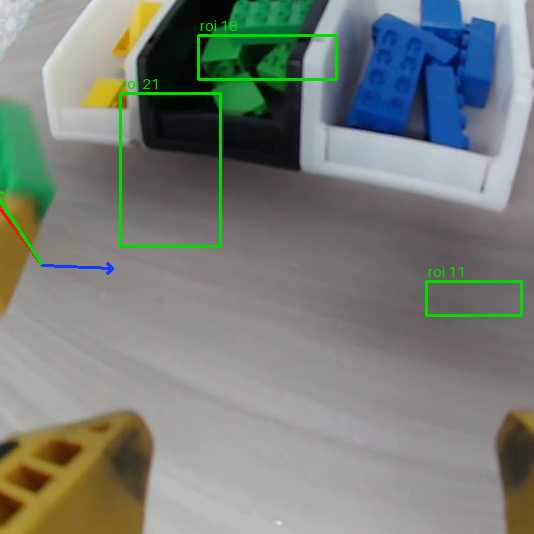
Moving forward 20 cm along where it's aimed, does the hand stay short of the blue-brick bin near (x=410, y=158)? nope
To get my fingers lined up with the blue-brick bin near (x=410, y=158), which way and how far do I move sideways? 4.2 cm right
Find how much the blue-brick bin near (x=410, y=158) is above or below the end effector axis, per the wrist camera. 2.3 cm up
